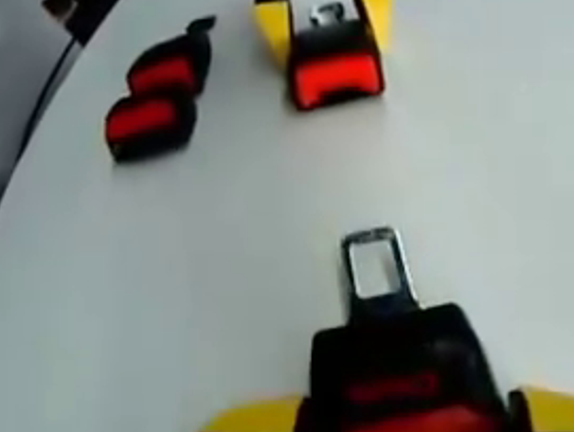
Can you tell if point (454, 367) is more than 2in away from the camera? Yes
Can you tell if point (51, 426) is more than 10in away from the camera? No
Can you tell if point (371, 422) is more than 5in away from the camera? No
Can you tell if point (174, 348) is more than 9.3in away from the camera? No
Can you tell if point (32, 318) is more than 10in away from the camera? No
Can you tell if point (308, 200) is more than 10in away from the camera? No
